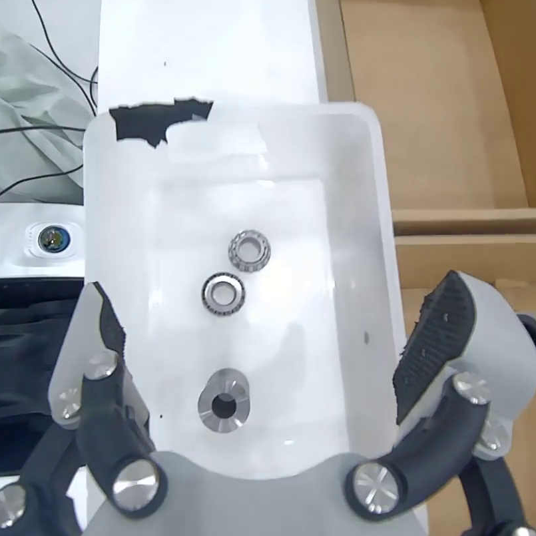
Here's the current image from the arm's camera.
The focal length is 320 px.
(1) How wide does the inner bearing seen at (224, 292) measure in metres? Format: JSON
Solution: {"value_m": 0.036}
(2) Please check if the outer bearing seen at (250, 250)'s width goes beyond 0.059 metres. Format: JSON
Solution: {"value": false}
(3) Which of the bored bushing and the outer bearing seen at (250, 250) is at the front, depth-wise? Format: JSON
Solution: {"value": "bored bushing"}
